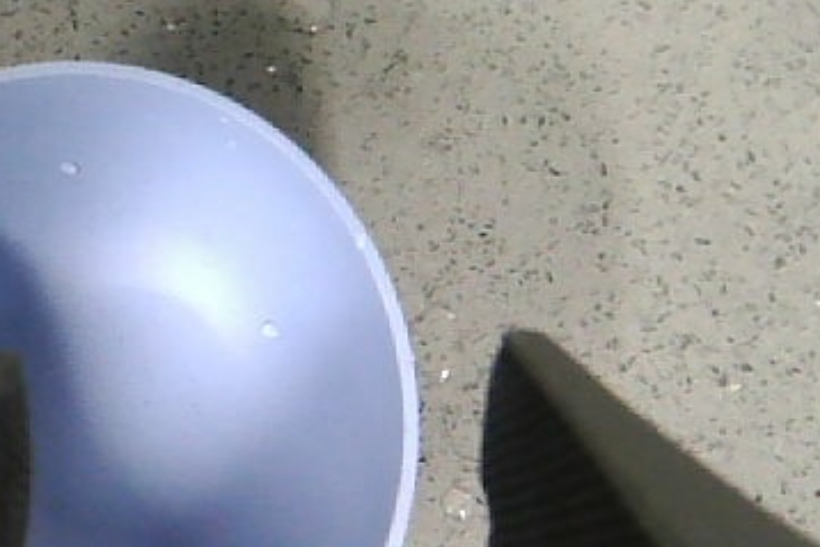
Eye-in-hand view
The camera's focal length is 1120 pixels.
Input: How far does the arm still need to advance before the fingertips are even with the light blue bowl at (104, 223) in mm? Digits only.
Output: 172
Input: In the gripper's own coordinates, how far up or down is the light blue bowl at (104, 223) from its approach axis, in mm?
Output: down: 60
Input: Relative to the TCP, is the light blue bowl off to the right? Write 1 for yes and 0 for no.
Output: 0
